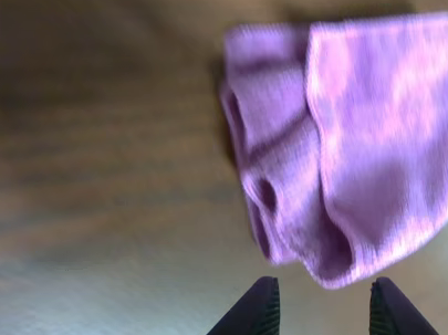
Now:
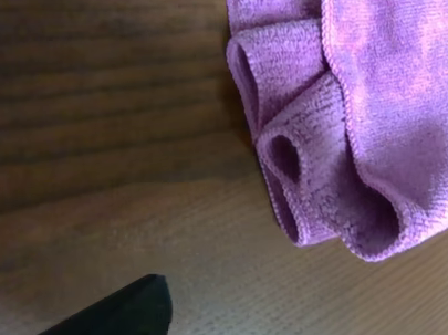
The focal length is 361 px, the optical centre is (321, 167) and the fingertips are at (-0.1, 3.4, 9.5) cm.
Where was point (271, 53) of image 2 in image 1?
[260, 102]
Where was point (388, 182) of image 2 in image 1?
[350, 218]
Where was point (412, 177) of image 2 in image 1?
[370, 214]
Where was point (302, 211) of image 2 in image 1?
[276, 238]
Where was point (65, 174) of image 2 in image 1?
[76, 193]
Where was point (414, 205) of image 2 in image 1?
[366, 240]
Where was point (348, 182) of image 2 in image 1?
[317, 215]
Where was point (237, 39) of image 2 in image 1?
[231, 85]
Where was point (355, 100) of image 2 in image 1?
[330, 143]
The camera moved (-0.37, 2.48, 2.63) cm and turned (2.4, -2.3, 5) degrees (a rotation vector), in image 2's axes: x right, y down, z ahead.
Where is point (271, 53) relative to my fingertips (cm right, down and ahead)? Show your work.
Match in image 1: (260, 102)
Lens distortion: small
With the camera's turn undone = (260, 102) rotated by (-2.4, 2.3, -5) degrees = (270, 123)
Parallax in y = 123 - 53 = 70 px
Pixels from centre = 123 - 167 = -44 px
Depth = (focal length × move down - pixels from centre × move ahead) / parallax = (361 × 2.48 - (-44) × 2.63) / 70 = (895.28 - (-115.72)) / 70 = 1011 / 70 = 14.4 cm
Right of the camera = (x - centre x) × depth / focal length = (271 - 321) × 14.4 / 361 = -2.0 cm
Down from the camera = (y - centre y) × depth / focal length = (53 - 167) × 14.4 / 361 = -4.5 cm
Offset = (right, down, depth) - fingertips = (-2.0, -4.5, 14.4) - (-0.1, 3.4, 9.5) = (-1.9, -7.9, 4.9) cm
If I closed now, would that point be between the fingertips? no
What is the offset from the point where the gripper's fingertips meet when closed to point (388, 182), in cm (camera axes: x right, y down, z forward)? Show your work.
Match in image 1: (350, 218)
Lens distortion: small
With the camera's turn undone = (350, 218) rotated by (-2.4, 2.3, -5) degrees = (370, 230)
Parallax in y = 230 - 182 = 48 px
Pixels from centre = 230 - 167 = 63 px
Depth = (focal length × move down - pixels from centre × move ahead) / parallax = (361 × 2.48 - 63 × 2.63) / 48 = (895.28 - 165.69) / 48 = 729.59 / 48 = 15.2 cm
Right of the camera = (x - centre x) × depth / focal length = (388 - 321) × 15.2 / 361 = 2.8 cm
Down from the camera = (y - centre y) × depth / focal length = (182 - 167) × 15.2 / 361 = 0.6 cm
Offset = (right, down, depth) - fingertips = (2.8, 0.6, 15.2) - (-0.1, 3.4, 9.5) = (2.9, -2.8, 5.7) cm
If I closed now, would that point be between the fingertips? no
